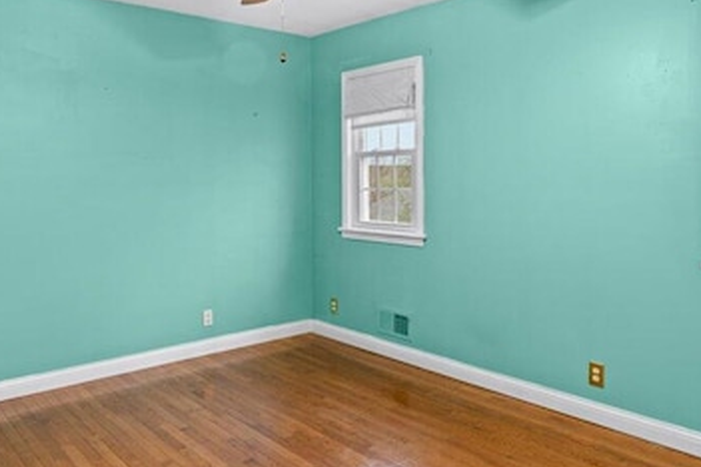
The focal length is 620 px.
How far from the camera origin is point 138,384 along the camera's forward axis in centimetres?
417

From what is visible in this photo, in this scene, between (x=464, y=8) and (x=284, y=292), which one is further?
(x=284, y=292)

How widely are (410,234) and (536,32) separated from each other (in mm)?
1644

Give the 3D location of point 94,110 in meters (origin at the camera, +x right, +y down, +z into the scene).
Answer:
(-1.72, -0.83, 4.11)

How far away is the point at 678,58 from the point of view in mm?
3008

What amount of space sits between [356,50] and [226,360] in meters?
2.56

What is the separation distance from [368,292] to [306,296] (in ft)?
2.33

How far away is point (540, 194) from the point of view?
3679 mm

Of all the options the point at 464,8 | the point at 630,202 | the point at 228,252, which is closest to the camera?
the point at 630,202

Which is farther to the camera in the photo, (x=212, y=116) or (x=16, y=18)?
(x=212, y=116)

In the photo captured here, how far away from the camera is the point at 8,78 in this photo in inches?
148

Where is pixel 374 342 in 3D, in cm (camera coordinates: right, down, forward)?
(18, 81, 483)

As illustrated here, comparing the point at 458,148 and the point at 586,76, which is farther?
the point at 458,148

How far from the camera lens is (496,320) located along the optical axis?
3.99 meters

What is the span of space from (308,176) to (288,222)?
0.44 metres

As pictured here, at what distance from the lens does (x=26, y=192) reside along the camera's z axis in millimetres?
3893

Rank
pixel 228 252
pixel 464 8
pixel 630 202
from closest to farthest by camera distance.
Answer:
1. pixel 630 202
2. pixel 464 8
3. pixel 228 252

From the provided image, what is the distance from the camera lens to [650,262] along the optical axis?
127 inches

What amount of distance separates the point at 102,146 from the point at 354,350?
2.38 metres

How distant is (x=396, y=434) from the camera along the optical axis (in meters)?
3.40

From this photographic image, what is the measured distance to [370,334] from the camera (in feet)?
16.1

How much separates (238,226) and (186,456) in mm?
2076

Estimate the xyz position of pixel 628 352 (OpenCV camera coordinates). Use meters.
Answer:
(1.46, 0.61, 3.35)
